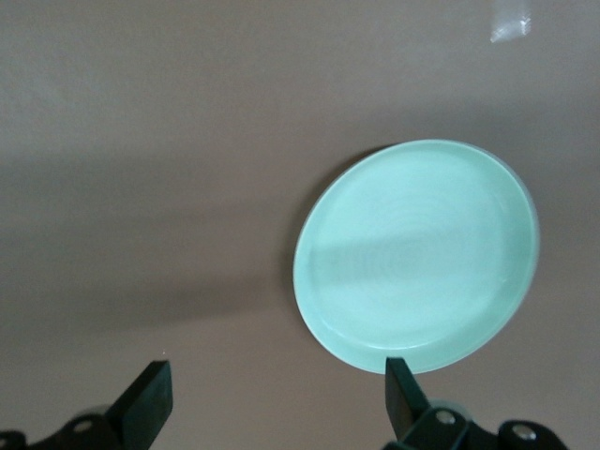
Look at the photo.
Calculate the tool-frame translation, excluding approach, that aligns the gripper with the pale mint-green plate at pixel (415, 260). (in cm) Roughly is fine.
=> right: 10, then up: 3
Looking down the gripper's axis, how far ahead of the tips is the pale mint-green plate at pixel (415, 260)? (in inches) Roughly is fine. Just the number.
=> 5
